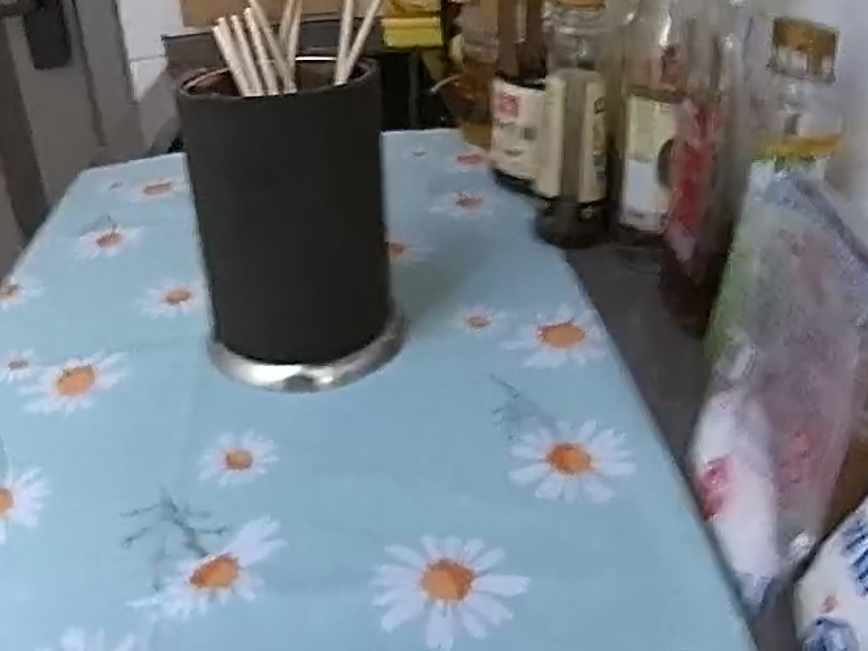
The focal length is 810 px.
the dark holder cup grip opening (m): 0.10
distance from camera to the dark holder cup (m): 0.37
